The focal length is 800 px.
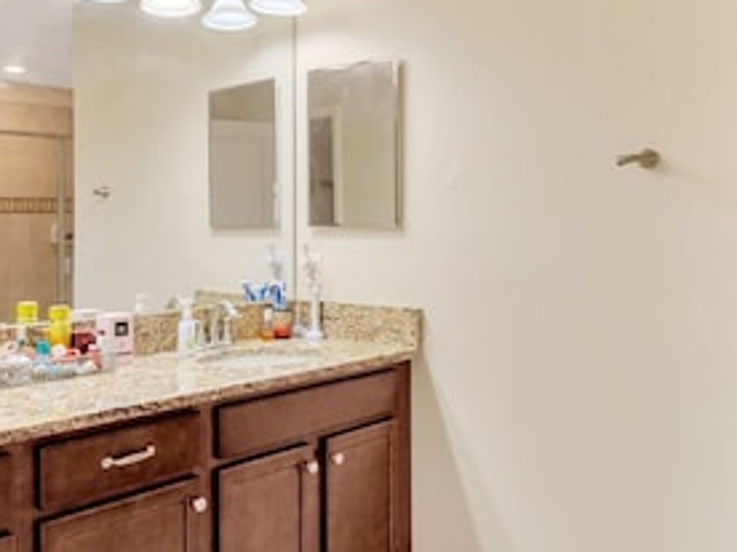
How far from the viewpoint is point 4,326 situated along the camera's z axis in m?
2.15

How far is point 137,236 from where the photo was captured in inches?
99.1

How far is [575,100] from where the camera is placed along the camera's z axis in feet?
7.07

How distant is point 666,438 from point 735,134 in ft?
2.51

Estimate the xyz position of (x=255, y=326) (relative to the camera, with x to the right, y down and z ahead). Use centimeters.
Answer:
(-39, 18, 276)

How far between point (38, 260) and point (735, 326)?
184 cm

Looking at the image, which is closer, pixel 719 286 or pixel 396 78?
pixel 719 286

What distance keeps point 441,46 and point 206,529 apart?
1.54 m

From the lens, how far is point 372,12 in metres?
2.61

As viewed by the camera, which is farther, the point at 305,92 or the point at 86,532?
the point at 305,92

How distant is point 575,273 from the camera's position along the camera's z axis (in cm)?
216

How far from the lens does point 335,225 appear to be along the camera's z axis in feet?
8.94

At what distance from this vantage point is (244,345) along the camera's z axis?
2.65 m

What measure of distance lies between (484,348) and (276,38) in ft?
4.35

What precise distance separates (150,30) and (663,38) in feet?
5.05

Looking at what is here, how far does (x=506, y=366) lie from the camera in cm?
232

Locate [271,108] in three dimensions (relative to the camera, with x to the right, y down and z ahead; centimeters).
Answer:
(-35, -60, 284)

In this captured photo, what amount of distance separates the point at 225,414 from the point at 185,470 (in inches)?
6.5

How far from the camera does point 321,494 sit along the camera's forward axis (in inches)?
88.3

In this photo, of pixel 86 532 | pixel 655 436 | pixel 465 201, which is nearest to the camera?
pixel 86 532

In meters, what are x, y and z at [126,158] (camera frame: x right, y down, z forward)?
(-0.75, -0.37, 2.50)

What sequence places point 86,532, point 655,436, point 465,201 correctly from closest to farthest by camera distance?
1. point 86,532
2. point 655,436
3. point 465,201
